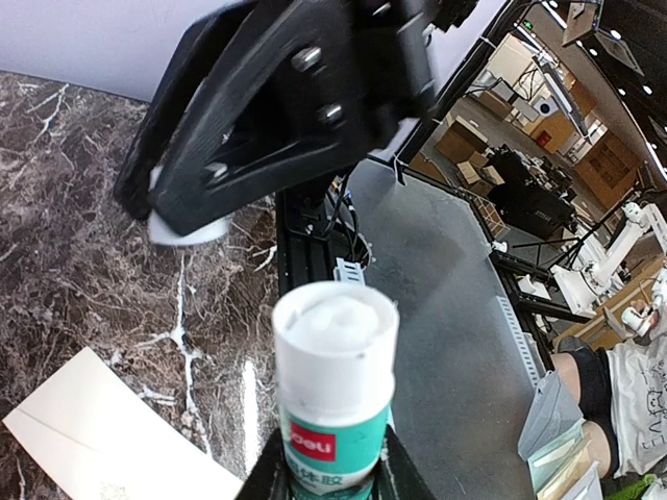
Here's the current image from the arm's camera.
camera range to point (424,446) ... 364 mm
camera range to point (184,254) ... 388 mm
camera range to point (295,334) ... 54 mm
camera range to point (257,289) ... 407 mm
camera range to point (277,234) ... 483 mm
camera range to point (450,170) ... 3346 mm
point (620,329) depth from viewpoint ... 1283 mm
